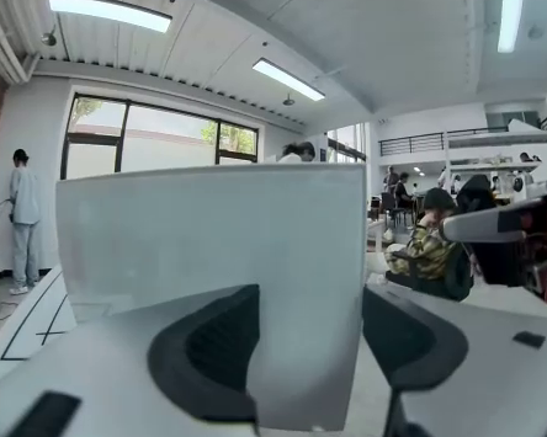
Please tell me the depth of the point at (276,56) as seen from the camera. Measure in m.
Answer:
I'd say 1.891 metres.
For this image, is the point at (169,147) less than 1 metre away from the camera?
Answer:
nope
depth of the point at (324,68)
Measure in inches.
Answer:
74.5 inches, roughly.
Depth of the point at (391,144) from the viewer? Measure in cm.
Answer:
That's 421.2 centimetres.
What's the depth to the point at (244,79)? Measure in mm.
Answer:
2443 millimetres, roughly.
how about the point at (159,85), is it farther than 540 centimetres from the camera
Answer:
nope
